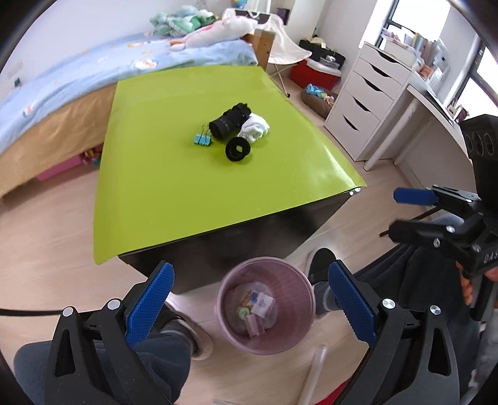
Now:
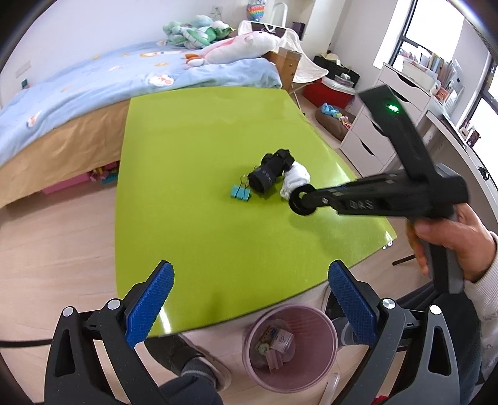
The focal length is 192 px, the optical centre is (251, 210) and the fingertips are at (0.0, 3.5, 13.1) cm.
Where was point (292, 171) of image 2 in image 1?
[248, 120]
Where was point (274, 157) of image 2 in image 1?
[234, 110]
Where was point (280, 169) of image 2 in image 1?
[239, 120]
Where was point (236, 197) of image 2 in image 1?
[199, 143]
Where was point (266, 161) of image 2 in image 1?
[226, 114]
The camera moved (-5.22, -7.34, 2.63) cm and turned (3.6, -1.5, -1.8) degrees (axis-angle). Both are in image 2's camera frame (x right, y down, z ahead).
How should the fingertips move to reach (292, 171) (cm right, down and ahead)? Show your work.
Same point in image 1: (248, 120)
Lens distortion: too large to triangulate
Depth ~ 27.6 cm
Right of the camera ~ 6.1 cm
Down from the camera ~ -5.8 cm
From the fingertips = (right, down, depth) - fingertips = (6.1, -5.8, 27.6) - (0.0, 3.5, 13.1) = (6.1, -9.3, 14.5) cm
Between the fingers? no
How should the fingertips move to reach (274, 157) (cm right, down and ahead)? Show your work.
Same point in image 1: (234, 110)
Lens distortion: too large to triangulate
Depth ~ 27.9 cm
Right of the camera ~ 3.5 cm
Down from the camera ~ -8.0 cm
From the fingertips = (right, down, depth) - fingertips = (3.5, -8.0, 27.9) - (0.0, 3.5, 13.1) = (3.5, -11.5, 14.8) cm
Between the fingers? no
